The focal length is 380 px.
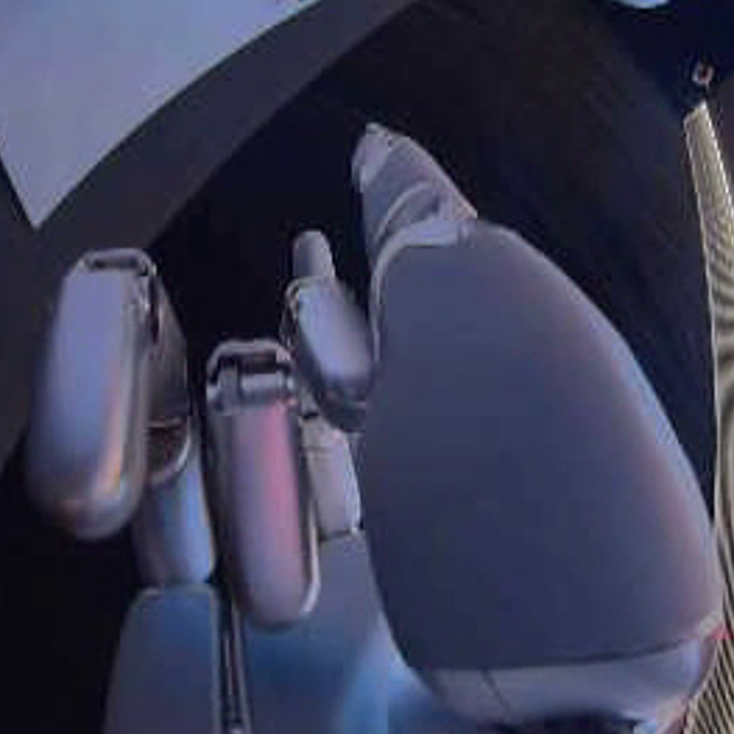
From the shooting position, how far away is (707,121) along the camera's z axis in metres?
1.714

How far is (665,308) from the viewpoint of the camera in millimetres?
1157

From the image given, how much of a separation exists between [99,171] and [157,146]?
0.191ft

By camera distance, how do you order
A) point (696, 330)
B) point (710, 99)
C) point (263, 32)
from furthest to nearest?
1. point (710, 99)
2. point (696, 330)
3. point (263, 32)

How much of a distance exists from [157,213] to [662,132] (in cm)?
259.7

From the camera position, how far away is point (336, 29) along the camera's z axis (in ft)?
1.277

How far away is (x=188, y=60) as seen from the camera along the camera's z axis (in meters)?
0.207

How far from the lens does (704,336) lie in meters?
1.221

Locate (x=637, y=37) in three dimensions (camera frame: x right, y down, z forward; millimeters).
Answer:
(1978, -1937, 1865)

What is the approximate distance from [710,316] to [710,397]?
369mm

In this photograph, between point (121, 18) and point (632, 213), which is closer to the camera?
point (121, 18)

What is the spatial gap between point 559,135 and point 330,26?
3.858 ft

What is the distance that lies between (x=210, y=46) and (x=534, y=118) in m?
1.289

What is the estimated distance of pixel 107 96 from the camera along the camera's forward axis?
0.538 feet

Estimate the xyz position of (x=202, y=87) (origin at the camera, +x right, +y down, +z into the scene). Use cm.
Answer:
(-13.7, -17.1, 25.3)

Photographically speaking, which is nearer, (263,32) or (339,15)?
(263,32)

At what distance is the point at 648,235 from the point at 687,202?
73.3 centimetres

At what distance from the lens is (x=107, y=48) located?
5.62 inches

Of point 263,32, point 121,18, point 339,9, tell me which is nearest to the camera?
point 121,18

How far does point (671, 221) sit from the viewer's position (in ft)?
4.465

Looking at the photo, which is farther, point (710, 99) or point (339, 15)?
point (710, 99)

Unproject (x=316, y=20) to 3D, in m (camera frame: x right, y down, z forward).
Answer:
(-0.064, -0.294, 0.336)

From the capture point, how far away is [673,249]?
4.262ft
